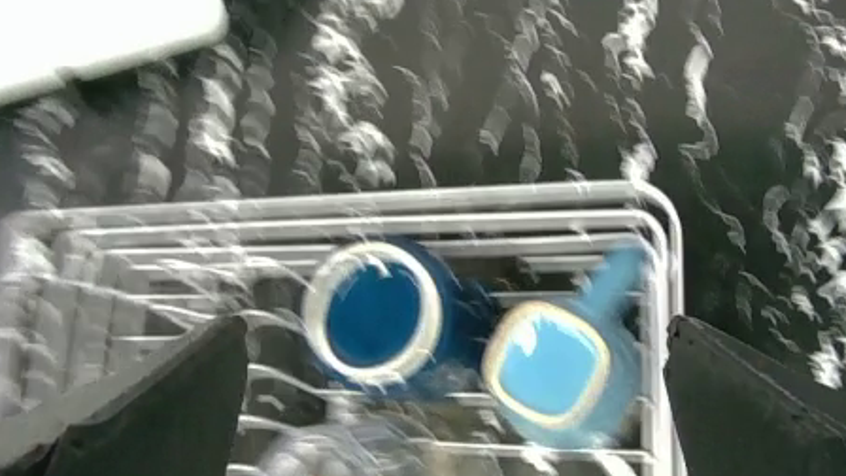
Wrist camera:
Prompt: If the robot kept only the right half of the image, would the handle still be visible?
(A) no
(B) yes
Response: B

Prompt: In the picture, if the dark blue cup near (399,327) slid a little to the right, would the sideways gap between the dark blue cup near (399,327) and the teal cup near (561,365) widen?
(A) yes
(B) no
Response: B

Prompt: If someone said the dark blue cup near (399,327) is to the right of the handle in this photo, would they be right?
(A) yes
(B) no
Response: B

